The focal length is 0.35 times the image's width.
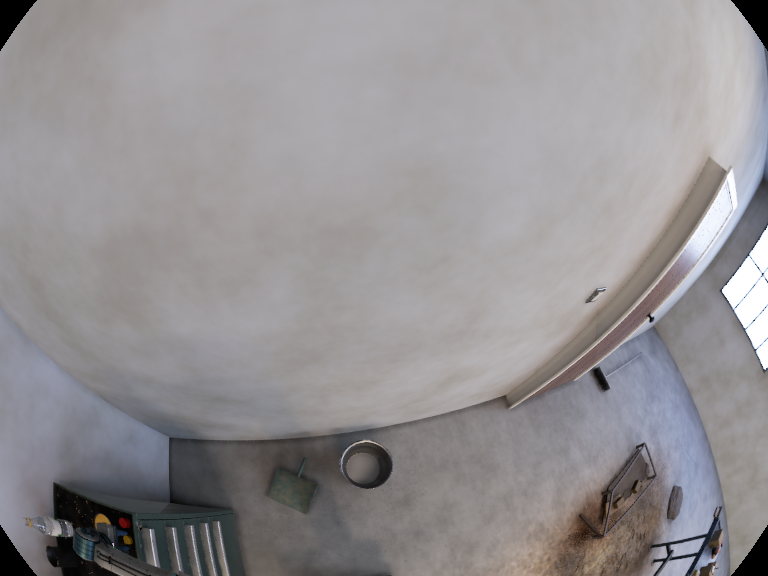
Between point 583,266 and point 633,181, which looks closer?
point 633,181

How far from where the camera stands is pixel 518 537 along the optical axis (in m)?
1.102

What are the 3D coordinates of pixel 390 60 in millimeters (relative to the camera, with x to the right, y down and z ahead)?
(8, -268, 242)

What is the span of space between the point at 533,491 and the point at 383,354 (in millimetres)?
1728

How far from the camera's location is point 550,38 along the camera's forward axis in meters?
0.217

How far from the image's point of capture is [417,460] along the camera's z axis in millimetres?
1478

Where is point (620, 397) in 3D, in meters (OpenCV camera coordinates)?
(2.467, 1.142, 1.909)

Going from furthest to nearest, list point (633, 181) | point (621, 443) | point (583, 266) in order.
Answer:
1. point (621, 443)
2. point (583, 266)
3. point (633, 181)

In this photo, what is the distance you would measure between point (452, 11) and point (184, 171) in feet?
1.308

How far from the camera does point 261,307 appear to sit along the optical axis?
513 mm

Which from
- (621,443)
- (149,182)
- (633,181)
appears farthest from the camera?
(621,443)

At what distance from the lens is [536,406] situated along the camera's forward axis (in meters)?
1.817

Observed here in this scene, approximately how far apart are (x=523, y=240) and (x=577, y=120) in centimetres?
28.6

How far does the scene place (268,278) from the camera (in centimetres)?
46.0

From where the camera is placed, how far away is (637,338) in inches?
99.73

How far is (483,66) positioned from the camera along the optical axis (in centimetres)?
25.7

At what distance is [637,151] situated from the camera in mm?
385

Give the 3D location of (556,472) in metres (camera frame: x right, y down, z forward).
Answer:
(1.307, 1.398, 1.430)

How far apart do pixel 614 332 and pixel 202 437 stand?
2546 mm

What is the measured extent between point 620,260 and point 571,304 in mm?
269

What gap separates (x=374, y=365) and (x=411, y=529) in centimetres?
124.9

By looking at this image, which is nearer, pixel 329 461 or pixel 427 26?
pixel 427 26

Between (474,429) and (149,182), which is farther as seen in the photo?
(474,429)
